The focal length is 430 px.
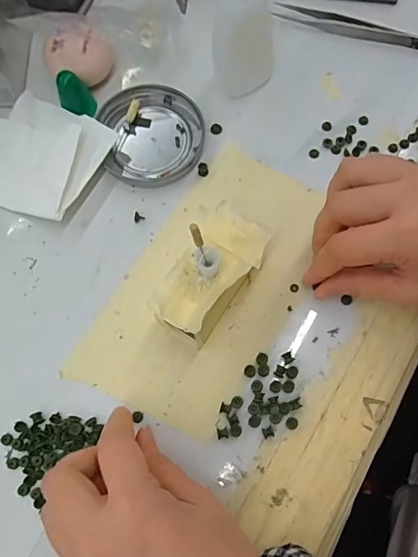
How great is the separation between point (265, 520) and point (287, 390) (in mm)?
81

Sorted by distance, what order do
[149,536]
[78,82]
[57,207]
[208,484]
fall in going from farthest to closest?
1. [78,82]
2. [57,207]
3. [208,484]
4. [149,536]

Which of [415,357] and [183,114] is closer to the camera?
[415,357]

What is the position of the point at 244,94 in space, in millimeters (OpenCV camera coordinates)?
(29, -135, 354)

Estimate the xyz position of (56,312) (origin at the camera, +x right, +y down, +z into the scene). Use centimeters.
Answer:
(-10.1, 2.6, 29.7)

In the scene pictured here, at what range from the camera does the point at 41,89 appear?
0.394 m

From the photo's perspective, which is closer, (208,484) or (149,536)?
(149,536)

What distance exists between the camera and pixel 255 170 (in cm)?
32.7

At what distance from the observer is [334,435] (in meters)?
0.250

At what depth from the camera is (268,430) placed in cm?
25.1

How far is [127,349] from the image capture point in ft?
0.927

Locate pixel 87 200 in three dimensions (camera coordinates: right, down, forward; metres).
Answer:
(-0.084, -0.051, 0.326)

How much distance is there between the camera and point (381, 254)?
0.231 metres

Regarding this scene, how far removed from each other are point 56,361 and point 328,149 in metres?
0.244

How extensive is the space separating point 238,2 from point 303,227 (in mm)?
141

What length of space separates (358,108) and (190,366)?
0.237 meters

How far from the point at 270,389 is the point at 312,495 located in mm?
70

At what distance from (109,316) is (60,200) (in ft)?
0.278

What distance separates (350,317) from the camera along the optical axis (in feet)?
0.911

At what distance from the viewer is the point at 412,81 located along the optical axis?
0.355m

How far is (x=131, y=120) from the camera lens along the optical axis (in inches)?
13.73

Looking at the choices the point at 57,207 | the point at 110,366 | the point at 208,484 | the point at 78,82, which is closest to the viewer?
the point at 208,484

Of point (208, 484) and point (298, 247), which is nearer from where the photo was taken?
point (208, 484)
